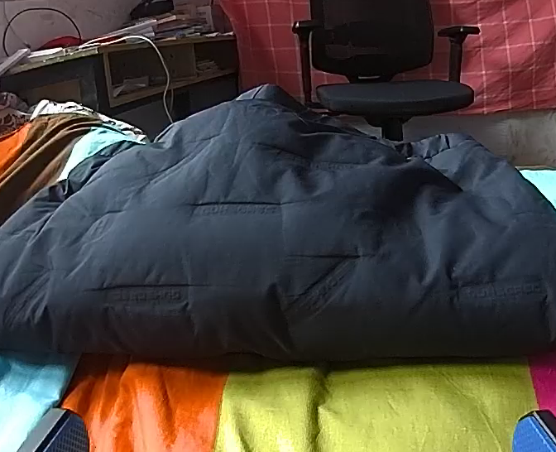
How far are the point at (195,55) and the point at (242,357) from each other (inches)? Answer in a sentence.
Measured in 3D, the distance from the point at (195,55) to the point at (242,357) is 56.7 inches.
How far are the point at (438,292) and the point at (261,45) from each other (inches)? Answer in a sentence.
Measured in 3D, the distance from the point at (438,292) to the point at (261,45) is 71.6 inches.
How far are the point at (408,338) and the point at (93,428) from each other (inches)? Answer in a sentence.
Measured in 3D, the distance from the point at (408,338) to the point at (93,428) is 9.3 inches.
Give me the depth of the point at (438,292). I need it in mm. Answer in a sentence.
Relative to the camera, the point at (438,292) sits at a depth of 296 millimeters.
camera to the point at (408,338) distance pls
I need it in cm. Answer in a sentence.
The range from the camera to the point at (408,338) is 30.4 centimeters.
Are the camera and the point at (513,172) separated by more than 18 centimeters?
Yes
